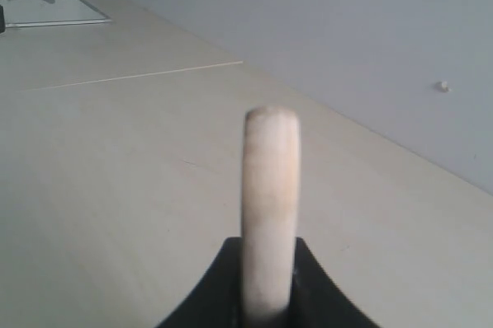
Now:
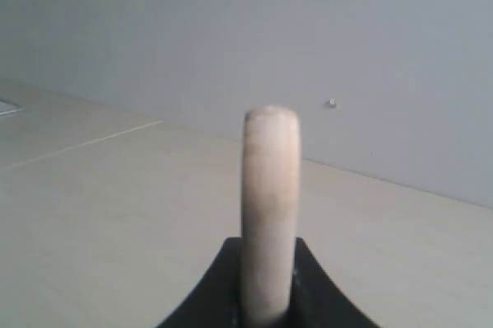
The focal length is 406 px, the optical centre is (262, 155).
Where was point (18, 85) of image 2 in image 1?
out of view
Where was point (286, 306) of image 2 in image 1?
moved
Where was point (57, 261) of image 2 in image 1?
[117, 201]
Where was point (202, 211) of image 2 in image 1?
hidden
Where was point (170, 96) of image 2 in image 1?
[257, 38]
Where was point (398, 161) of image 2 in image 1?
out of view
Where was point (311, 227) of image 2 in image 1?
[388, 230]
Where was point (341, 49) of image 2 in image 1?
[475, 25]
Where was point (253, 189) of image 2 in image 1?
moved
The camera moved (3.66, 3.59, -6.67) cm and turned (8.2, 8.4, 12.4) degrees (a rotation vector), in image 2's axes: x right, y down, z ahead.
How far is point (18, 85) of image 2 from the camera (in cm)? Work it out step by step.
In image 1: out of view, so can't triangulate
Depth by eye ≈ 157.1 cm
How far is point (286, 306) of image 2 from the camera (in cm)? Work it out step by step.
In image 1: it moved, so can't triangulate
Depth by eye ≈ 8.9 cm
